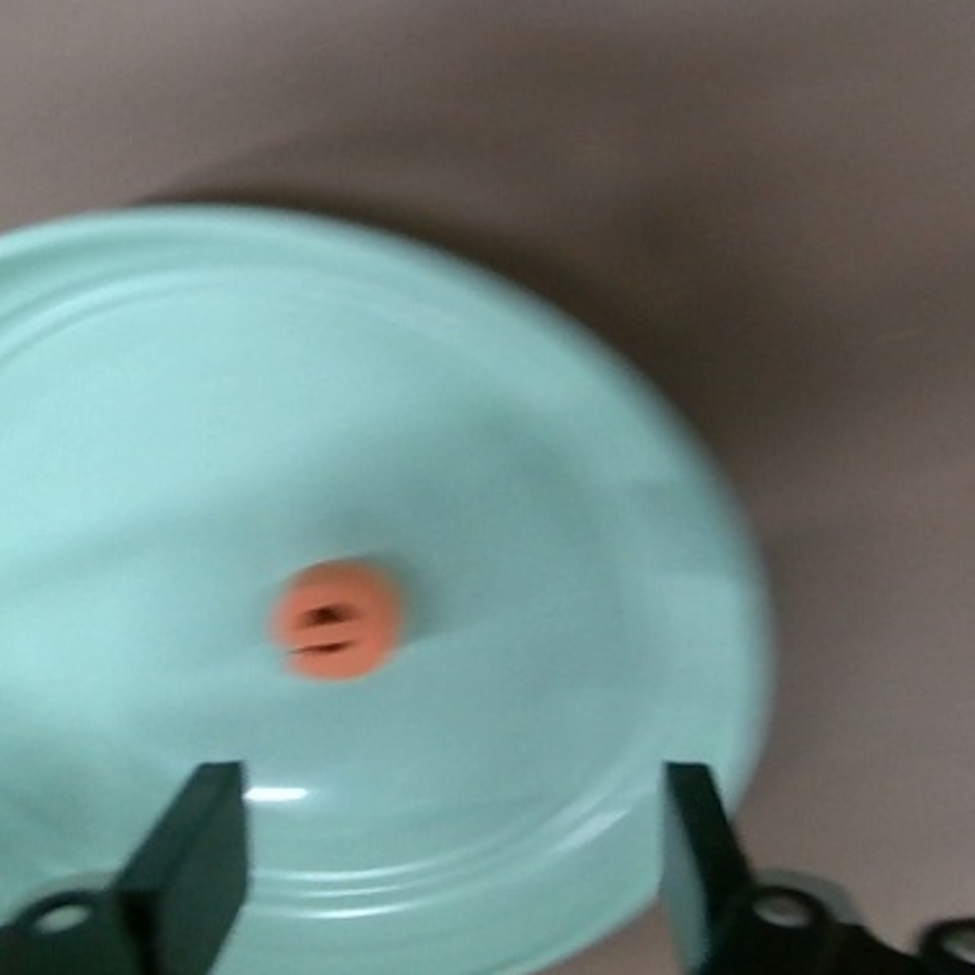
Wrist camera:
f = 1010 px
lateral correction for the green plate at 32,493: left
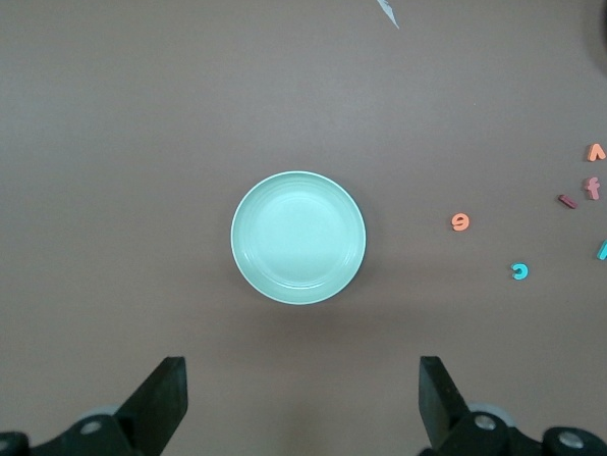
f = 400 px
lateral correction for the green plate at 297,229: left
